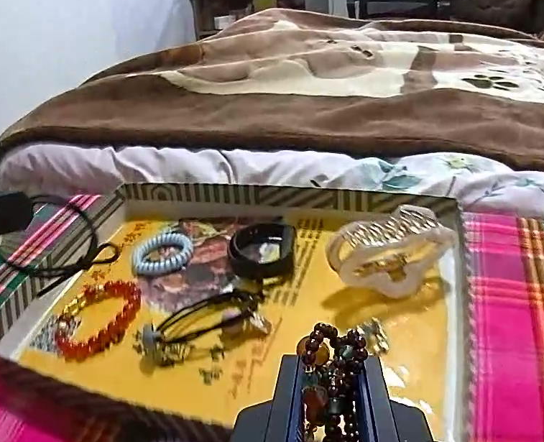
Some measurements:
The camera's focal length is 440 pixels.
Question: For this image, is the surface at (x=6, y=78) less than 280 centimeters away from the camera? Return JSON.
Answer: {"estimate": true}

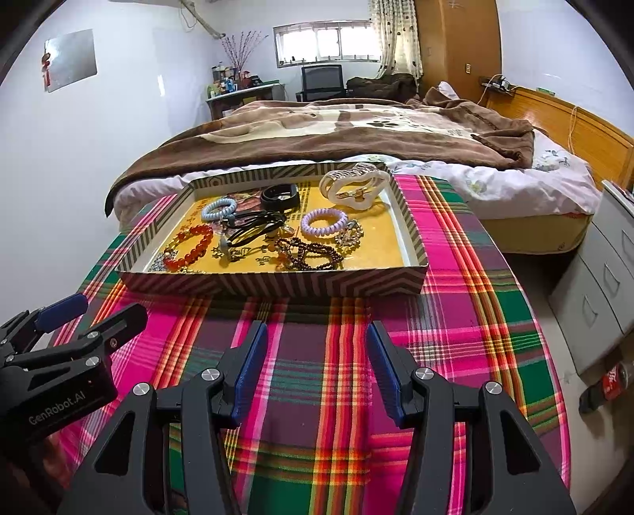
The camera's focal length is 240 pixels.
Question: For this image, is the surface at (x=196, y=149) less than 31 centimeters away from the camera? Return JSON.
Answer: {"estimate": false}

